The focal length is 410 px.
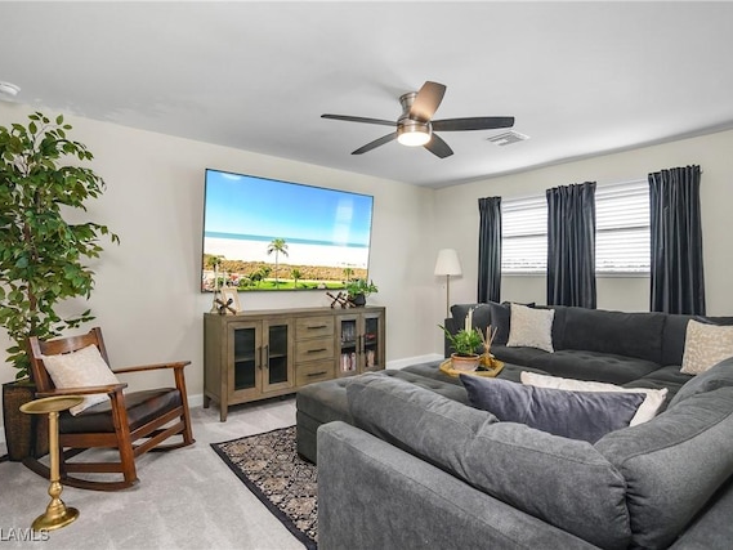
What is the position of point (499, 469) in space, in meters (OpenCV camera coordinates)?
(0.33, 0.48, 1.01)

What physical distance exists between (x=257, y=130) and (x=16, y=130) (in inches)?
66.7

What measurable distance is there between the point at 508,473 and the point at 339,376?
345 cm

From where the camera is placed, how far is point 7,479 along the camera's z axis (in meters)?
2.50

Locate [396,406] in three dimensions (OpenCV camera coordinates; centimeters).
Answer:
(10, 44, 136)

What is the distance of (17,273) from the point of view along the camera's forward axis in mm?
2618

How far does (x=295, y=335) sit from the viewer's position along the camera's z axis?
13.1 ft

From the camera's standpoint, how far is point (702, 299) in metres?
3.52

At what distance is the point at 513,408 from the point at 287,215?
3.39 meters

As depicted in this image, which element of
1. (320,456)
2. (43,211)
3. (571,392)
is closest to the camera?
(571,392)

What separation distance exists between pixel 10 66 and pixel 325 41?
6.38 feet

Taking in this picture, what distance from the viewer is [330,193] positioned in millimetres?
4526

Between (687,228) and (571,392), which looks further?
(687,228)

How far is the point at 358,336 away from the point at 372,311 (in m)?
0.34

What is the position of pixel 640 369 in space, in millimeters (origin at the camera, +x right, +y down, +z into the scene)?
(2141, 733, 3162)

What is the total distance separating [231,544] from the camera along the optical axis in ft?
6.24

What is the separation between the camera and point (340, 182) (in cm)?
491

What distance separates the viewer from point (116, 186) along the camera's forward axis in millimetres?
3476

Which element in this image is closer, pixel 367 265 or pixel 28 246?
pixel 28 246

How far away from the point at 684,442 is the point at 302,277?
3.86 m

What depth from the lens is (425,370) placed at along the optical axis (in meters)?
3.11

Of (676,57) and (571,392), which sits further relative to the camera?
(676,57)

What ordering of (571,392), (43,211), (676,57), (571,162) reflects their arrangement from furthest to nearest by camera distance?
(571,162) → (43,211) → (676,57) → (571,392)
